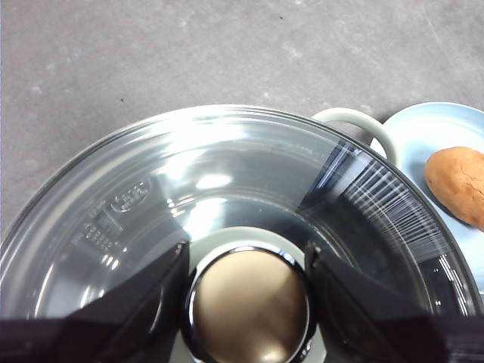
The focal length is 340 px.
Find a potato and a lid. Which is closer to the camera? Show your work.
Potato: at (454, 169), depth ≈ 31.7 cm
Lid: at (187, 174), depth ≈ 20.9 cm
Compare the depths: 20.9 < 31.7
Answer: lid
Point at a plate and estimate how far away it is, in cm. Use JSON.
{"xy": [424, 128], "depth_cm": 38.3}
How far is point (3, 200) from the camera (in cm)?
31.4
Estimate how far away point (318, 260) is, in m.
0.12
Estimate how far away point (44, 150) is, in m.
0.34
